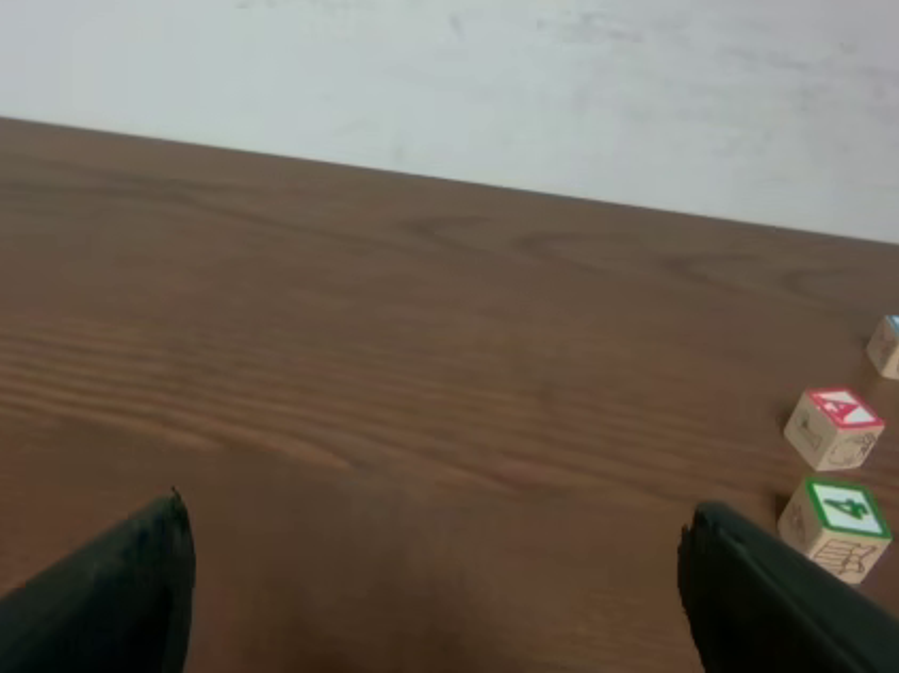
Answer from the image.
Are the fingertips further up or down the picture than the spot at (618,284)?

Down.

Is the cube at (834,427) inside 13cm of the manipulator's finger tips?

No.

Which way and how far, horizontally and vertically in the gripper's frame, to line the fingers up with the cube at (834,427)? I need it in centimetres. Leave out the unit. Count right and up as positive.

[19.6, -13.9]

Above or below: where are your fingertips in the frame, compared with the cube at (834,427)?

Below.

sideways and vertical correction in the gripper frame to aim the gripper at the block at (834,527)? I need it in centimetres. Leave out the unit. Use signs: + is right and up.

[16.4, -14.0]

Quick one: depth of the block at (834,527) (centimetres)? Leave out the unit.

28.3

